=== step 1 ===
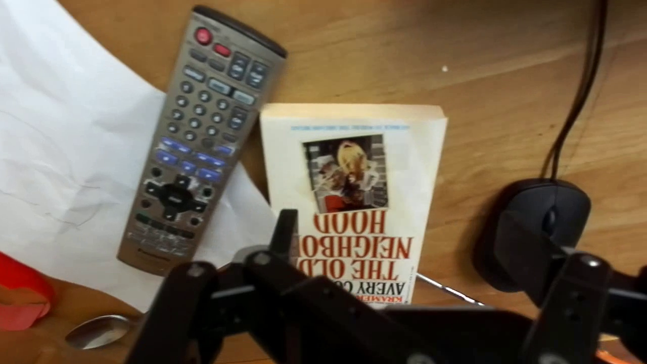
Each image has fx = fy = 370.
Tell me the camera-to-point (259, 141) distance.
239 millimeters.
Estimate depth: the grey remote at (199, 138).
217 millimeters.
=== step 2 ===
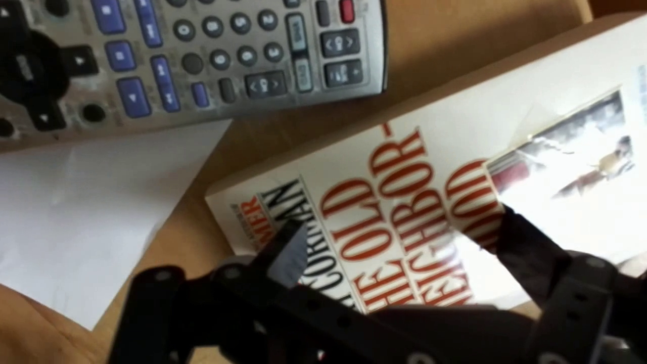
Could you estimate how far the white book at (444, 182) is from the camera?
148 millimeters.
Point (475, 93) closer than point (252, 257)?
No.
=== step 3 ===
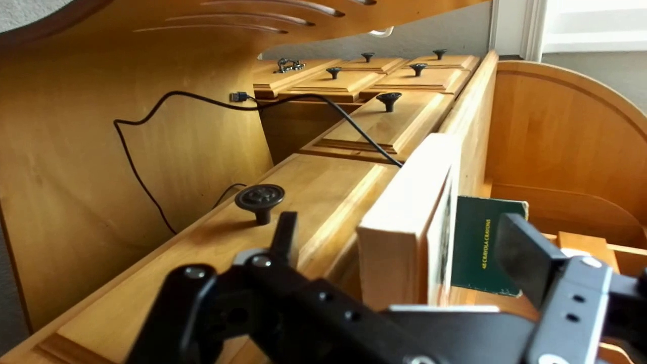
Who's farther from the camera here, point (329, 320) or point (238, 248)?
Point (238, 248).
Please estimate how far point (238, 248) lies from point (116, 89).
293 millimeters.
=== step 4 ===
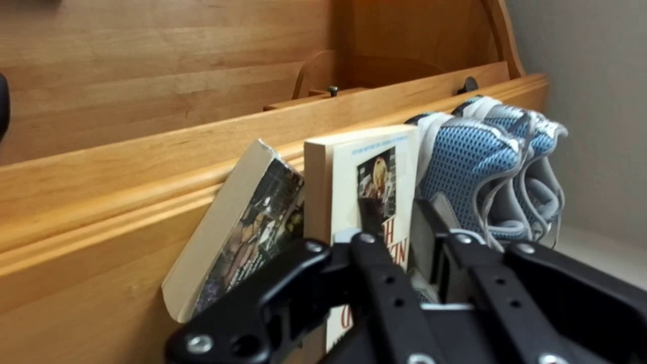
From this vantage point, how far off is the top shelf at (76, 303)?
193 millimeters.
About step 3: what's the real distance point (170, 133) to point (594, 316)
476 millimeters.
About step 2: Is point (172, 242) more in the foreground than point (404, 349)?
No.
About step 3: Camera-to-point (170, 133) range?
472 millimeters.
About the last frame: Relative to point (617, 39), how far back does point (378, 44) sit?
197 millimeters.
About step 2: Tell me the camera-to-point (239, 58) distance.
126 millimeters.
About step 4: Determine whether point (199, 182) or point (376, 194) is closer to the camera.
Point (376, 194).
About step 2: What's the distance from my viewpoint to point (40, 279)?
155 millimeters.
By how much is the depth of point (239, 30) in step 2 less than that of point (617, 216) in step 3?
679 millimeters.
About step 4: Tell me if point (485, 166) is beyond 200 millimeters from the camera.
Yes.
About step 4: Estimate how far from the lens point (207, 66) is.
639 millimeters.
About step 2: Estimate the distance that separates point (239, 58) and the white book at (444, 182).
90 millimeters.
